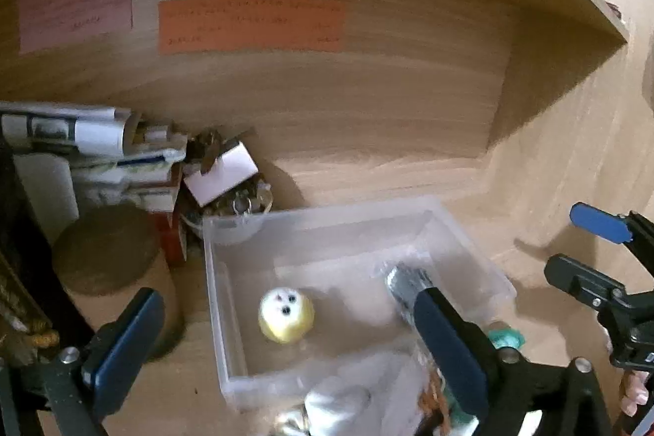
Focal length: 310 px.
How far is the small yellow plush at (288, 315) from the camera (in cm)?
25.4
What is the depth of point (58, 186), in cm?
18.6
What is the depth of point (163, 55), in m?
0.27
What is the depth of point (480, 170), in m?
0.48
